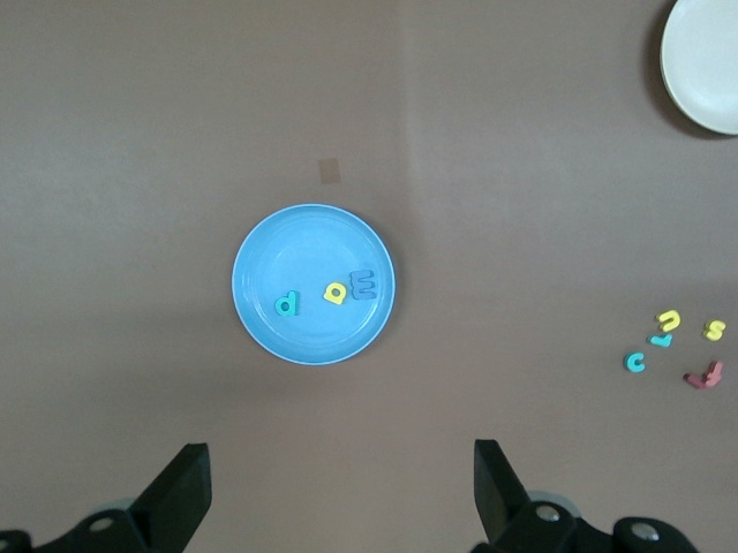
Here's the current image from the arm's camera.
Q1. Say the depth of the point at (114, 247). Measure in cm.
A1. About 56.0 cm

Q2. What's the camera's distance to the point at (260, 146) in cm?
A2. About 54.8 cm

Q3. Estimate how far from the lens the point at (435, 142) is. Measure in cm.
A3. About 55.0 cm

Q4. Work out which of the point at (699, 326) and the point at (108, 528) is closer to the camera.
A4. The point at (108, 528)

